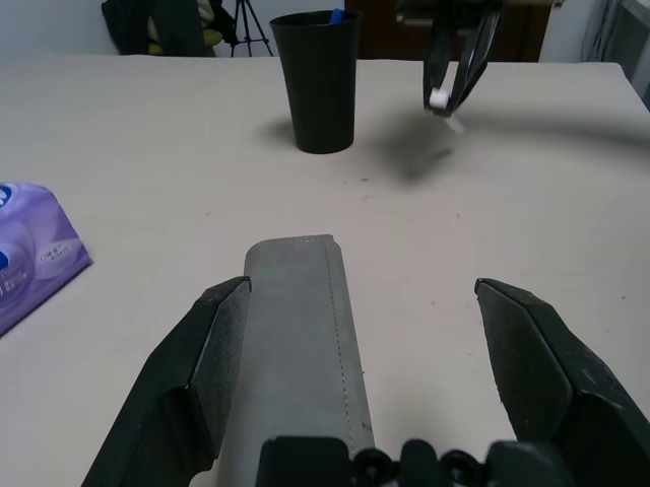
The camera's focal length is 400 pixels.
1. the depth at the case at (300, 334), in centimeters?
Estimated at 18.5cm.
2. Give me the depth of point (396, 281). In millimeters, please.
Looks like 245mm.
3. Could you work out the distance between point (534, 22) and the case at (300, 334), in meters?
Best guess: 2.149m.
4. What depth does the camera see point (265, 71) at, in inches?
Maybe 26.8in.
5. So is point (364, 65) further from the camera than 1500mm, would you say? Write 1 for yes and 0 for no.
0
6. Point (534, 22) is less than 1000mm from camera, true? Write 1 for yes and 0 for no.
0
